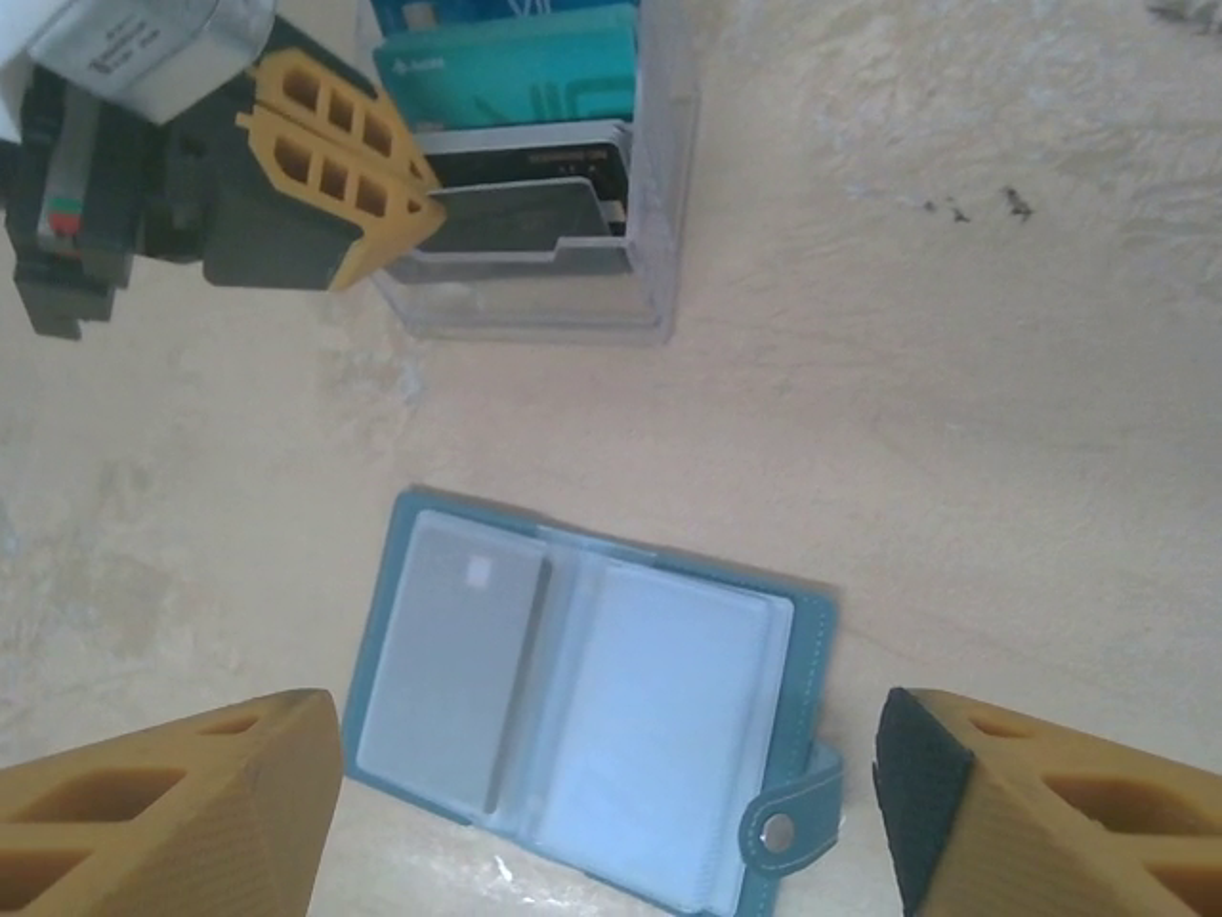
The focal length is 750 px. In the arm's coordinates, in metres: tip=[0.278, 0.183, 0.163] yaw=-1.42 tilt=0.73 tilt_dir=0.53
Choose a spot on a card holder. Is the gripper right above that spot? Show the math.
Card holder: pixel (600, 702)
Going straight down, the gripper lands at: (763, 656)
Error right in the image ≈ -0.052 m
Error up in the image ≈ -0.015 m
Image right, in the arm's axes = (cos(yaw), sin(yaw)) = (cos(-1.42), sin(-1.42)) = (0.150, -0.989)
Image up, in the arm's axes = (-sin(yaw), cos(yaw)) = (0.989, 0.150)
Move = error right * image right + error up * image up = -0.052 * (0.150, -0.989) + (-0.015) * (0.989, 0.150) = (-0.023, 0.049) m
Target = tip + move = (0.278, 0.183) + (-0.023, 0.049) = (0.255, 0.232) m
Length of the move = sqrt((-0.023)^2 + 0.049^2) = 0.054 m
Lined up (within 0.02 m)? 0.054 >= 0.02, so no
